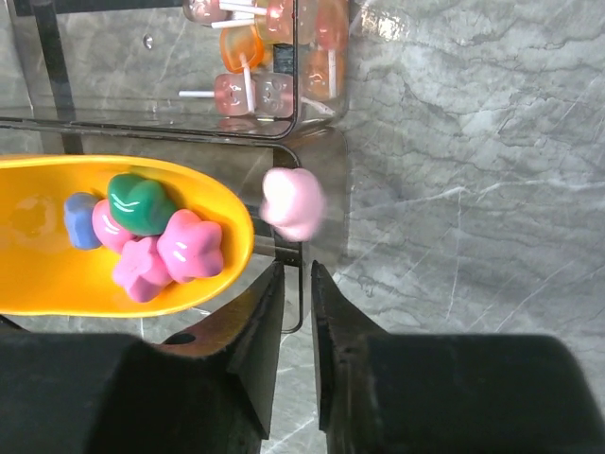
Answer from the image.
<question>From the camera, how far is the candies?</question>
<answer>Depth: 119 mm.</answer>
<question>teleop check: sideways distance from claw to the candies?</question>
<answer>From here, 49 mm to the left.</answer>
